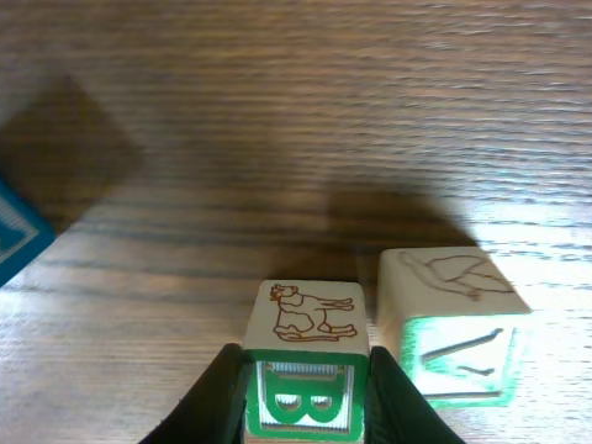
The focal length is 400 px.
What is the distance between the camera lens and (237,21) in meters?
0.09

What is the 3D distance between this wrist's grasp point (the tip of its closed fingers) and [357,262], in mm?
36

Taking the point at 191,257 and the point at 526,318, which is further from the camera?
the point at 191,257

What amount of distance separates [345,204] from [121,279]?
7.1 cm

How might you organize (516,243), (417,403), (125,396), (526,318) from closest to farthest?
(417,403)
(526,318)
(516,243)
(125,396)

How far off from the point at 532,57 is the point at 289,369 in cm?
9.2

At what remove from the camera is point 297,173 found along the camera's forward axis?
10.6cm

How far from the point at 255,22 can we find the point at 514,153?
7.3 centimetres

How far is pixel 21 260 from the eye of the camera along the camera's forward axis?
3.91 inches

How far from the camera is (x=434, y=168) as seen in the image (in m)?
0.10

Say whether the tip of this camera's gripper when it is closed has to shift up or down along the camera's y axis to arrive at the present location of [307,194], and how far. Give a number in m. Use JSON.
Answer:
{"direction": "up", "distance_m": 0.042}

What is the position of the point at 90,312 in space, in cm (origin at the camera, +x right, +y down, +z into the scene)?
(-6.4, 2.8, 12.6)

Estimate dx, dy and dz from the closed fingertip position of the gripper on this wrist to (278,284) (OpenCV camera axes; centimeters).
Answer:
(-0.7, -1.7, 2.0)

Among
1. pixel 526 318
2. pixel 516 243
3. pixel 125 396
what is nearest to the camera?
pixel 526 318

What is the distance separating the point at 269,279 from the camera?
0.394 feet

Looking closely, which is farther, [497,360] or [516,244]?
[516,244]

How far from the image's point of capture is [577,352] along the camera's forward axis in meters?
0.13

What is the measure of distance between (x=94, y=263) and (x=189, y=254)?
0.03 metres

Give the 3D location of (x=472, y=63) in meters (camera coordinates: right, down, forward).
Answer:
(0.042, -0.038, 0.094)

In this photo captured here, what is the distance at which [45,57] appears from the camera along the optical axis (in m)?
0.09

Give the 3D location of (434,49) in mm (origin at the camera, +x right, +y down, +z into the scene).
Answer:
(33, -41, 93)

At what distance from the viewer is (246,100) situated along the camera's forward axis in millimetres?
98

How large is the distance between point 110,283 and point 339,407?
0.08 m

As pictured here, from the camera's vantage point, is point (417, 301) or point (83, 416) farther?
point (83, 416)

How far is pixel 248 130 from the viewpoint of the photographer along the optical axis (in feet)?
0.33

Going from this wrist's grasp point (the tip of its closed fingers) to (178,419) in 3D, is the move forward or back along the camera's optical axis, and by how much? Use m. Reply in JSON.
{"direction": "back", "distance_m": 0.034}

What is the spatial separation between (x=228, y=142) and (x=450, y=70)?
0.188 ft
